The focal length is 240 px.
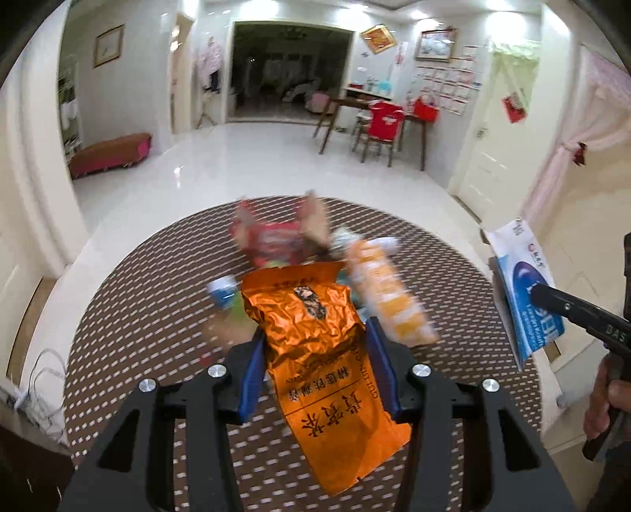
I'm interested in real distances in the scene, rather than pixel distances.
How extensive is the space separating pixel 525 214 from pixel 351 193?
4.713 ft

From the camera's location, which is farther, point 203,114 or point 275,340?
point 203,114

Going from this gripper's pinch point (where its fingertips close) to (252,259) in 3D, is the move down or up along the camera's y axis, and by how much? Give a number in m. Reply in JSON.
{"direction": "up", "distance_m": 0.038}

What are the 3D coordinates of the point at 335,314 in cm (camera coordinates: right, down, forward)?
(0.8, 2.6, 12.2)

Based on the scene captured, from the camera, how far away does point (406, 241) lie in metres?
0.37

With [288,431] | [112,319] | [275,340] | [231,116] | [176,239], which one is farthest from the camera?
[231,116]

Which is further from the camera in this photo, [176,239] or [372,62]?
[372,62]

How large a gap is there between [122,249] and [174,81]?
10.681 ft

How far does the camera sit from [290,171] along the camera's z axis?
2.23 metres

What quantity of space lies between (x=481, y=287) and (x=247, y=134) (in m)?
3.73

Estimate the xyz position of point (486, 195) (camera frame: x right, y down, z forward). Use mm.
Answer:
(1758, -700, 2040)

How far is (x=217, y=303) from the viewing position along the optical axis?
237 mm

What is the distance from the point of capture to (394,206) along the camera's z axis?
200.3cm

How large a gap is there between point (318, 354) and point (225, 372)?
0.05m

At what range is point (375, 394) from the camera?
0.11 m

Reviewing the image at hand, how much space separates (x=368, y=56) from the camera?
309.0cm

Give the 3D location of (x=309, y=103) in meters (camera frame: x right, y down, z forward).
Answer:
(-0.203, -3.434, 4.447)

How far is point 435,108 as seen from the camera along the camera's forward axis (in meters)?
2.44

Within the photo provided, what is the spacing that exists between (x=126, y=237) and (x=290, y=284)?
1729 millimetres

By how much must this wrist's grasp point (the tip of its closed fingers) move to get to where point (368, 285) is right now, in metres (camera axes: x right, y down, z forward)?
(0.050, -0.012, 0.109)

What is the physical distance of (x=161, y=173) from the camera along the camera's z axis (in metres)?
2.00

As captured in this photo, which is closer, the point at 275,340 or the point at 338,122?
the point at 275,340

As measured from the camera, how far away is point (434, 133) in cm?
260.3

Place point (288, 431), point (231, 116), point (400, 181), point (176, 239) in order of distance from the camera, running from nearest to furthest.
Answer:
1. point (288, 431)
2. point (176, 239)
3. point (400, 181)
4. point (231, 116)

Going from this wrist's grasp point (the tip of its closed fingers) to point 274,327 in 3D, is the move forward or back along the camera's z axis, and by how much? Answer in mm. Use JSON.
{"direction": "back", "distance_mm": 22}

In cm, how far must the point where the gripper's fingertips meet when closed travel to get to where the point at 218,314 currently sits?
14.2

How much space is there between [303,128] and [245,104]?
1.76 metres
